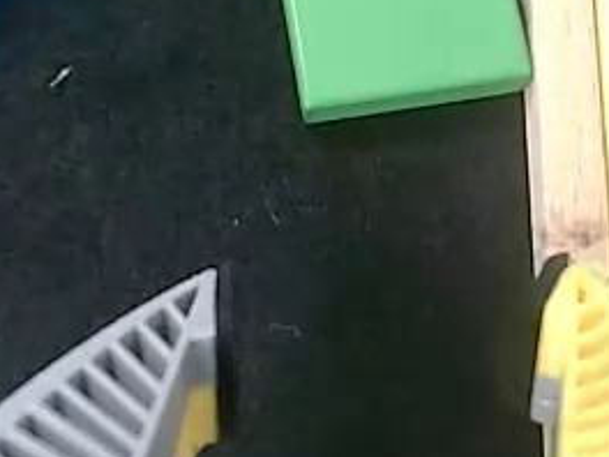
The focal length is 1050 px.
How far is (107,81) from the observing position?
162 mm

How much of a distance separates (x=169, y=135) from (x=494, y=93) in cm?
5.0

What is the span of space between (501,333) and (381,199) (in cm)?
2.6

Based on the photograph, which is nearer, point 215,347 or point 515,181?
point 215,347

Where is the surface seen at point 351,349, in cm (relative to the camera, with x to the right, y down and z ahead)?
(0.7, 1.8, 15.6)

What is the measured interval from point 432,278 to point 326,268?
0.052ft

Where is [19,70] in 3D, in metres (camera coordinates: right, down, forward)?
(-0.045, -0.025, 0.162)

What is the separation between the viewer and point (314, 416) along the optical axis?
0.506ft

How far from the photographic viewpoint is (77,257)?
6.20 inches

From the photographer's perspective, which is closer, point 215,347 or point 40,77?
point 215,347

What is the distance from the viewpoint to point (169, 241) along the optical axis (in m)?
0.158

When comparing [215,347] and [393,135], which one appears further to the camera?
[393,135]

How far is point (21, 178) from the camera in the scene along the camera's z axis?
0.159m

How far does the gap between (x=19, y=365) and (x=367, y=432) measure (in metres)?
0.052

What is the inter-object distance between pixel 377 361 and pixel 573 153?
41 mm

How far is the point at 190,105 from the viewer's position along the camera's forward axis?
0.162m

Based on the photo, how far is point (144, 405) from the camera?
4.42 inches

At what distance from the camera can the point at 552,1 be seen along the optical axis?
0.158 metres

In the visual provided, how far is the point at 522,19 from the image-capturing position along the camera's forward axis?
0.161 meters

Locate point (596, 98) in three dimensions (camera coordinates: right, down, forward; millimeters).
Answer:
(42, -19, 151)

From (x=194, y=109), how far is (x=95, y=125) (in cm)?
1.6
